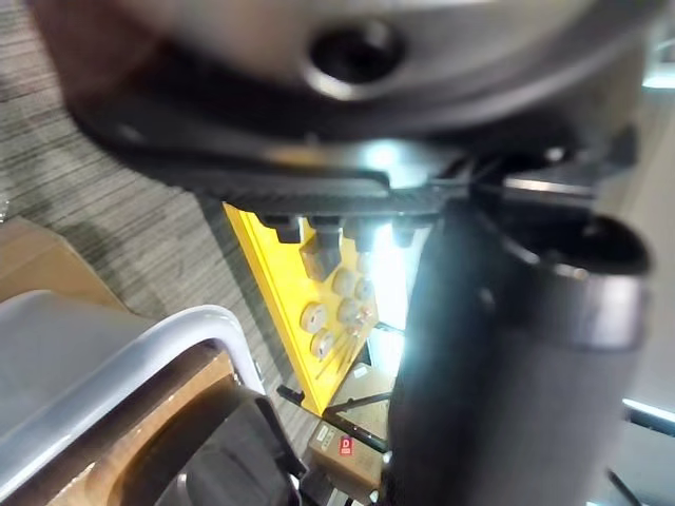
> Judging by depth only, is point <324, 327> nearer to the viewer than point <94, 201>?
no
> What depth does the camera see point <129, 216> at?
723 mm or so.
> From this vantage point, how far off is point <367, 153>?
Point <367, 153> sits about 49 mm away.
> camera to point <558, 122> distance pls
The depth is 45 mm.
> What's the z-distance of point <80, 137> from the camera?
Roughly 613 mm from the viewpoint.
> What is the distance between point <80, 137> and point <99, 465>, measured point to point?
Approximately 662 mm.
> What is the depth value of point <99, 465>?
Point <99, 465> sits about 231 mm away.
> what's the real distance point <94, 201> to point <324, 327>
Estimated: 719 mm.
